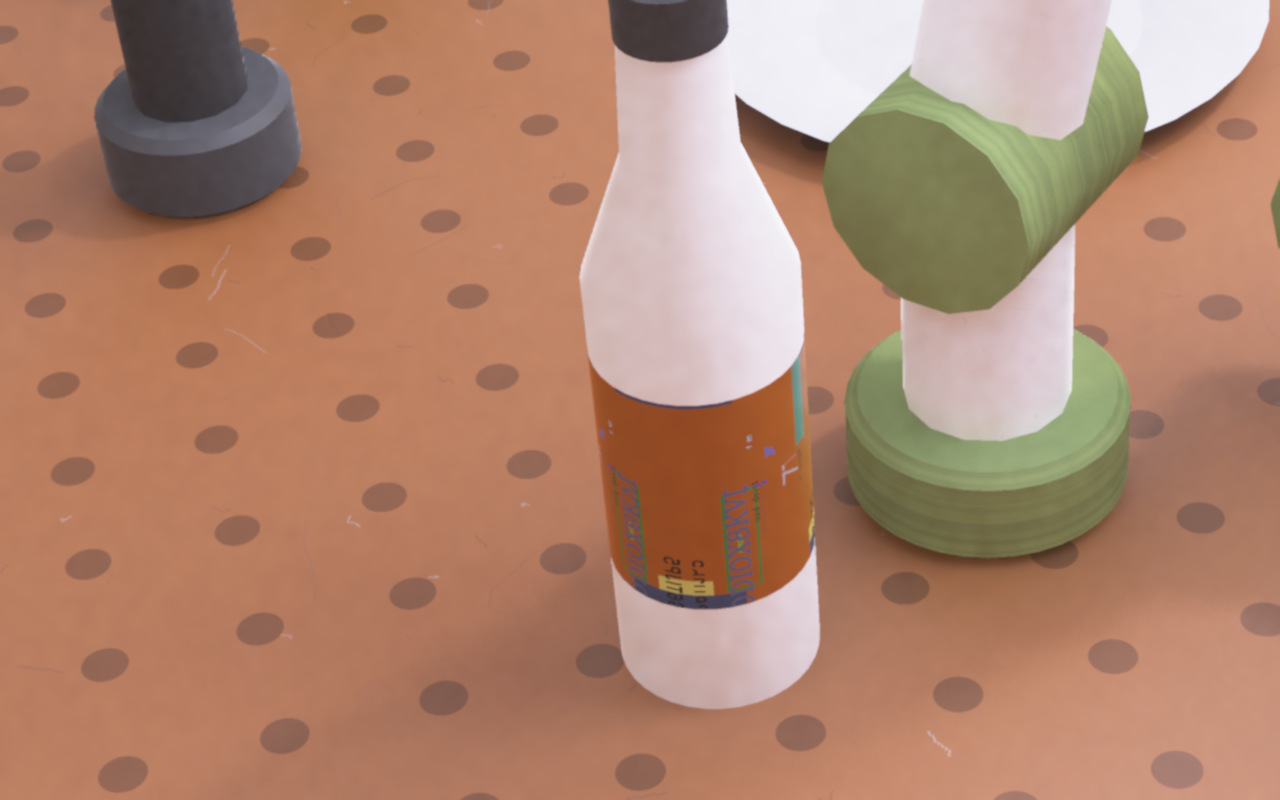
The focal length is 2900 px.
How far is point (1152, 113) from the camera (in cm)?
104.6
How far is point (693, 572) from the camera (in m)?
0.815
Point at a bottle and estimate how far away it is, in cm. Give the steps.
Location: (698, 378)
Opposite edges: (588, 359), (804, 346)
Span in pixels = sqrt((804 - 588)^2 + (359 - 346)^2) = 216 px
Real span ≈ 5.9 cm
Distance from the camera = focal length * real span / span in pixels = 2900 * 5.9 / 216 = 79.2 cm
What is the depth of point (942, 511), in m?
0.877
